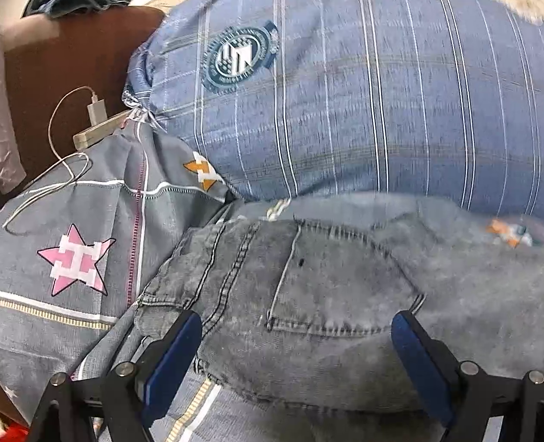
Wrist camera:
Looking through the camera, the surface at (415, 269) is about 22.5 centimetres away.
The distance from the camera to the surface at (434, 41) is 30.3 centimetres.
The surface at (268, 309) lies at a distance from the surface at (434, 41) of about 47.1 centimetres.
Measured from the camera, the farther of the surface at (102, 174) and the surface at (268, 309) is the surface at (102, 174).
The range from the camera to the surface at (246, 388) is 15.1 centimetres.
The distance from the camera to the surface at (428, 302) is 18.9 centimetres.
